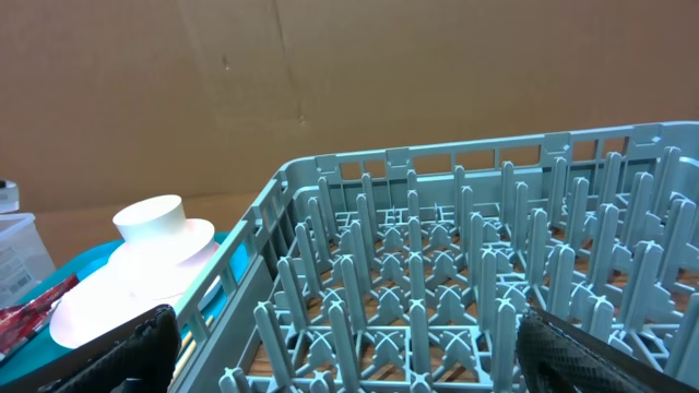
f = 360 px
Say whether the spot at pixel x=199, y=71 sits closer to the lens than the spot at pixel x=285, y=283 does. True or false? false
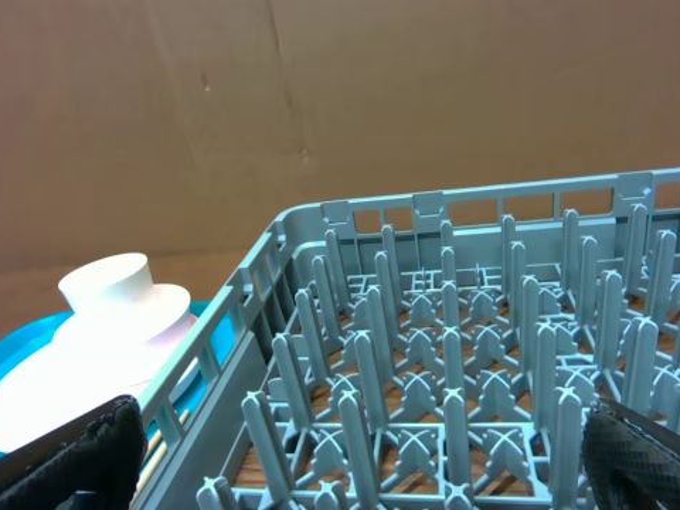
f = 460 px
Say whether the spot at pixel x=174, y=31 sits closer to the lens than the spot at pixel x=140, y=191 does. True or false? true
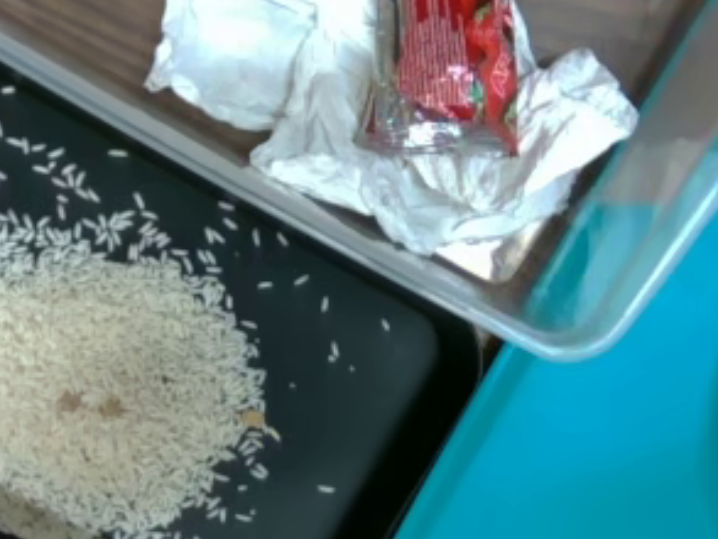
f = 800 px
Say whether the spot at pixel x=273, y=172 sits closer to the lens than the spot at pixel x=248, y=317 does. True or false? true
